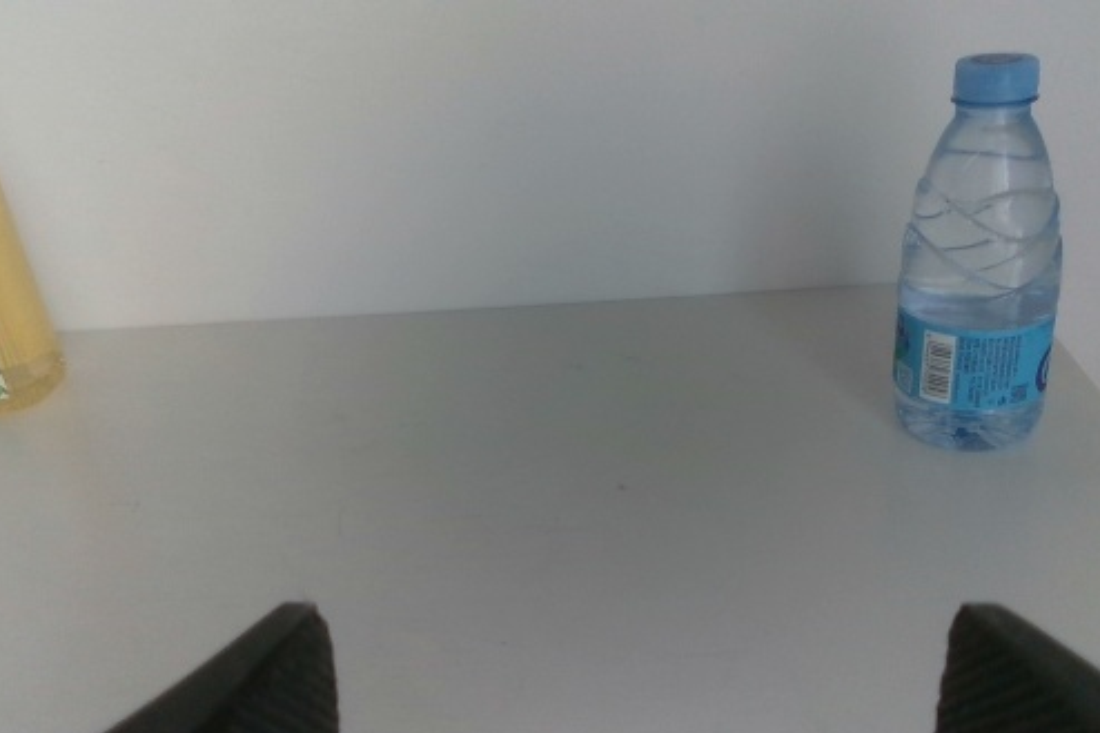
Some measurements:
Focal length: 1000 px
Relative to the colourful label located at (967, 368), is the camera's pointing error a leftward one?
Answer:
yes
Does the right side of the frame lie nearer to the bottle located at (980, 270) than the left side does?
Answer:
yes
